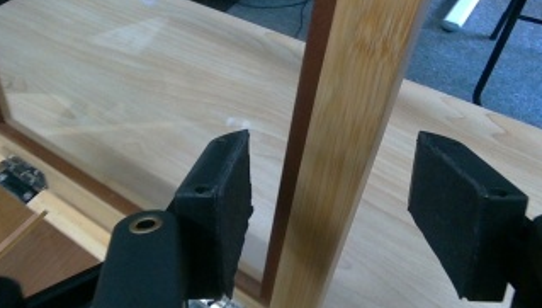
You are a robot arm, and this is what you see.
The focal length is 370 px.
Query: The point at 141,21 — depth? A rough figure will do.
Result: 0.43 m
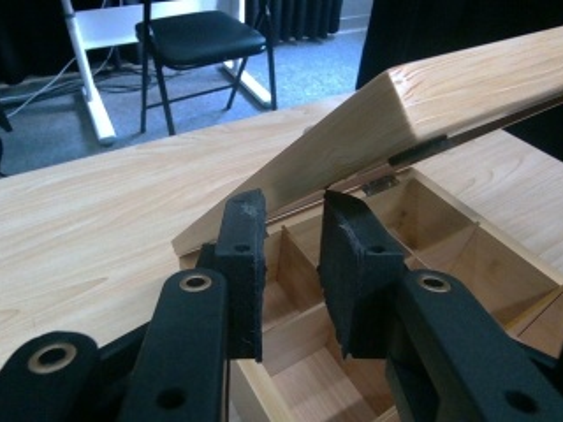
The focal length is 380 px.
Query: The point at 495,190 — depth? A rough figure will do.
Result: 0.47 m
